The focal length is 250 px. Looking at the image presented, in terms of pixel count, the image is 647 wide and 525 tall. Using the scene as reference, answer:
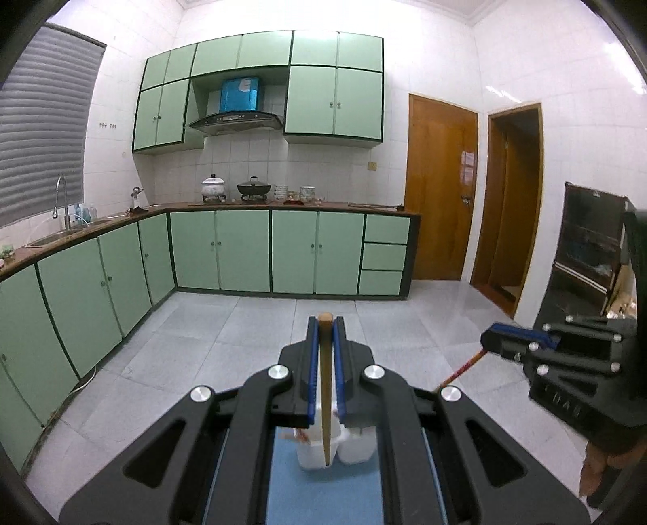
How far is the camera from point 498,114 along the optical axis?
180.5 centimetres

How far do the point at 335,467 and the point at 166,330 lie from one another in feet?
5.266

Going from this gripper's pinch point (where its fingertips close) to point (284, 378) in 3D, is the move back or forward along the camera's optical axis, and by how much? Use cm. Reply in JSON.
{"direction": "back", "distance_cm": 5.7}

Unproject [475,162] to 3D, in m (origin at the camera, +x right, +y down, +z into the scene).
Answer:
(1.700, -1.162, 2.270)

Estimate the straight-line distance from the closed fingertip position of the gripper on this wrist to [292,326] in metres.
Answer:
1.640

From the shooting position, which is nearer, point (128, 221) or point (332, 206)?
point (128, 221)

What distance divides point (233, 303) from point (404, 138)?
7.350 feet

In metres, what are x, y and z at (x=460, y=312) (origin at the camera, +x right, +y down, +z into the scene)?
(1.201, 0.425, 1.951)

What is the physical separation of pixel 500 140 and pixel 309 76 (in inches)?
85.20

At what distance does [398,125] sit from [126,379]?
9.844ft

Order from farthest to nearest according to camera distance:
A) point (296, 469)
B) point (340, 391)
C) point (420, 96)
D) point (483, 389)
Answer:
1. point (420, 96)
2. point (483, 389)
3. point (296, 469)
4. point (340, 391)

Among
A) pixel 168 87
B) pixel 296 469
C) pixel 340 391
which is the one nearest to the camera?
pixel 340 391

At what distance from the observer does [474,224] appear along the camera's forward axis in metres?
2.466

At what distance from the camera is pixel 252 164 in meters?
2.220

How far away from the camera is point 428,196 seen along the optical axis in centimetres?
239.1

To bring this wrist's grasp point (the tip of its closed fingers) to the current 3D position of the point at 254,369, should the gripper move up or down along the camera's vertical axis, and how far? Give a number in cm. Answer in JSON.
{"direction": "down", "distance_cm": 54.6}

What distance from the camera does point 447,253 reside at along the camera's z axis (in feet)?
8.585

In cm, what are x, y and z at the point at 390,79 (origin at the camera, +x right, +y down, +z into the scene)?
(67.0, -191.0, 196.6)

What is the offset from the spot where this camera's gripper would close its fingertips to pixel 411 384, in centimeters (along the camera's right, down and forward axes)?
(47.3, 61.7, 105.7)

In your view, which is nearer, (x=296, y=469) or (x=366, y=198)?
(x=296, y=469)

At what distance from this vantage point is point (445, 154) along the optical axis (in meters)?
2.246

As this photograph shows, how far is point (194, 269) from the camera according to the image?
1.990 m

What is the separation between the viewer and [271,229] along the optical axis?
190.2cm

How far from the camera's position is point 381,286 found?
209.4cm

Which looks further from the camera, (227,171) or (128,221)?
(227,171)

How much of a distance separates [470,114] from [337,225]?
2101 mm

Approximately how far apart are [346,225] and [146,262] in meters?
1.597
